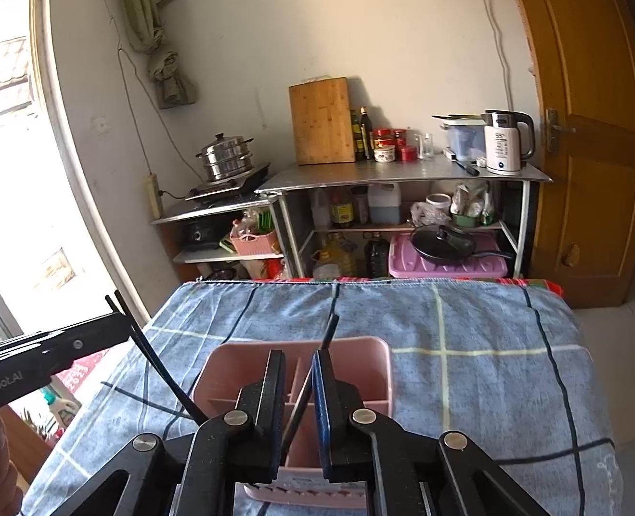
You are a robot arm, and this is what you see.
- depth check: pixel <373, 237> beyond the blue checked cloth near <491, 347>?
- Yes
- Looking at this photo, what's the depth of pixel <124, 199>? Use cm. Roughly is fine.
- 122 cm
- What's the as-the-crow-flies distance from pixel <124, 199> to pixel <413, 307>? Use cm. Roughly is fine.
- 139 cm
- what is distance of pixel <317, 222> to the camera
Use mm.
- 1545 mm
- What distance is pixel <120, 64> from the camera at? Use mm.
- 1047 mm
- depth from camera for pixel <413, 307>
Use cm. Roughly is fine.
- 43 cm
